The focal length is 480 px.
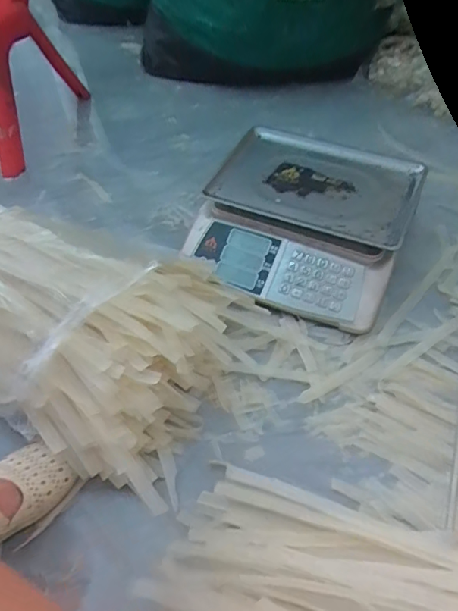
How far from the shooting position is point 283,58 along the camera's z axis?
117.7 cm

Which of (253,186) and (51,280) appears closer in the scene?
(51,280)

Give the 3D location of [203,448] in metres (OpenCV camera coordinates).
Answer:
(-0.034, 0.191, 0.646)

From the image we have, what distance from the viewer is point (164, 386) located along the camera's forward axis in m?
0.607

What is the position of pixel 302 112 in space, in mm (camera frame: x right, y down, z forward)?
(185, -483, 1212)

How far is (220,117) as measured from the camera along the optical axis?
1141 millimetres

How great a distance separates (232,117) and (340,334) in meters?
0.661

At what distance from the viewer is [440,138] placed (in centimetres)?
114.2

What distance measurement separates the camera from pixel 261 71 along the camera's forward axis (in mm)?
1185

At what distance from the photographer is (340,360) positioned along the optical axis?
729 millimetres

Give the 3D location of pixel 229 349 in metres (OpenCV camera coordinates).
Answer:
(0.001, 0.065, 0.724)

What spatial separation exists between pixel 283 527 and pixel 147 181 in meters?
0.762

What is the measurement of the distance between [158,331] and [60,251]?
16.4 cm

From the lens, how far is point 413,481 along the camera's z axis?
61.0cm

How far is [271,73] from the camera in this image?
3.905 ft

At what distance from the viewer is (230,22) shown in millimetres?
1132

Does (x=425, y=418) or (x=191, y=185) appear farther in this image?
(x=191, y=185)

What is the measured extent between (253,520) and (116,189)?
0.732 m

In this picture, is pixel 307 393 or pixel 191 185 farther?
pixel 191 185

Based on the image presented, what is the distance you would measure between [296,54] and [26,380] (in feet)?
3.281

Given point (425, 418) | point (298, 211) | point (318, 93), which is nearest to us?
point (425, 418)

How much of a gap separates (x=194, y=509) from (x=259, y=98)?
98.6 centimetres

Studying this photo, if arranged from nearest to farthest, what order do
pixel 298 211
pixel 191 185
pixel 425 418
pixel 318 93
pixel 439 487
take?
pixel 439 487
pixel 425 418
pixel 298 211
pixel 191 185
pixel 318 93
